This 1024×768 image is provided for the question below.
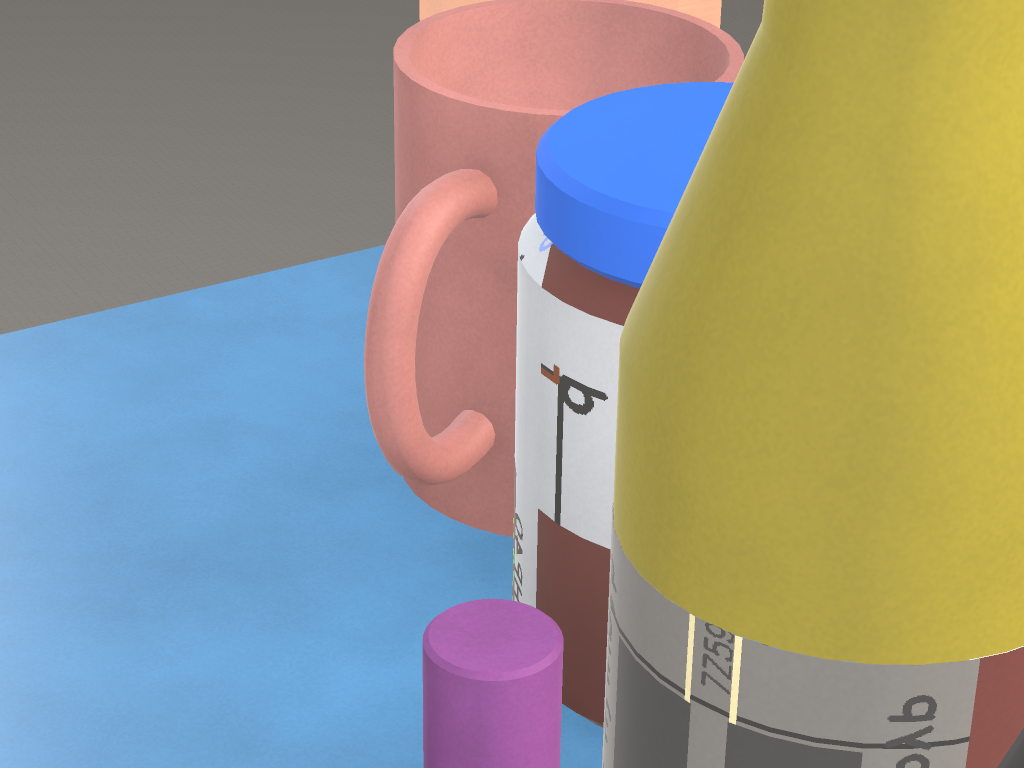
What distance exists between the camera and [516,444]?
0.417 m

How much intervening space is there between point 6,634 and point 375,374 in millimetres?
93

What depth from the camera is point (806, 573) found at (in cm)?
24.1

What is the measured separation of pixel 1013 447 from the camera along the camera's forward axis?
0.771ft

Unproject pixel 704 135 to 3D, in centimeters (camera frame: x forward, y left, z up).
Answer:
(39.7, -3.4, 4.4)

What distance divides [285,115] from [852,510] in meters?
2.950

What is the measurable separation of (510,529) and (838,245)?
0.842 feet

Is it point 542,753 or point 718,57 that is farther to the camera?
point 718,57

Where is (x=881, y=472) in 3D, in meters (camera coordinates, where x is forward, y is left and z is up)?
(0.234, -0.039, -0.009)

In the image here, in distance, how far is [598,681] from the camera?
0.410m

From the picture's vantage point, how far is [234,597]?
46.1 centimetres

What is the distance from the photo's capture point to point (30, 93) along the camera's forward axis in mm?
3201

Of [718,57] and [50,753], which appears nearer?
[50,753]

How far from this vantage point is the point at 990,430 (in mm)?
234

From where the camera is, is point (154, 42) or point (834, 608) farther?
point (154, 42)

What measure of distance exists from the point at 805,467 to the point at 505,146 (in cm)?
21.5

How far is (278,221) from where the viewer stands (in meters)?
2.816

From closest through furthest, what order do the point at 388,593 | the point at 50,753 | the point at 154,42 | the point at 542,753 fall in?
the point at 542,753 → the point at 50,753 → the point at 388,593 → the point at 154,42

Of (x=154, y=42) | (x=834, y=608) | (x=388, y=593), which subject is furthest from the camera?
(x=154, y=42)

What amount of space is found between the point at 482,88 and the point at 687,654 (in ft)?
0.872

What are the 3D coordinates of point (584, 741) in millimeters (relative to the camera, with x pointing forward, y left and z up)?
(420, -14, -67)

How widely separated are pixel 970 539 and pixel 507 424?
0.238m

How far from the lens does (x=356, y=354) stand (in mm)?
557
